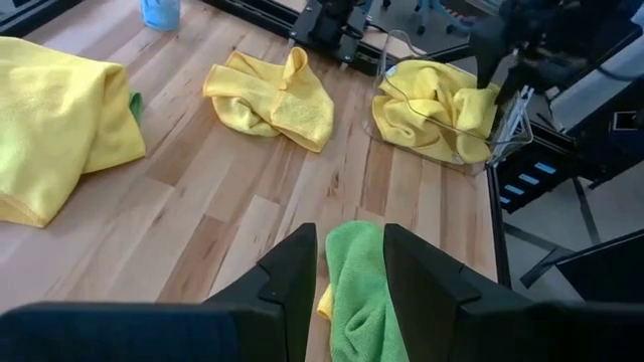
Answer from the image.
Question: How far from the tips of my gripper is the green towel at x=365, y=331? Use centimeters.
Answer: The green towel at x=365, y=331 is 24.2 centimetres away.

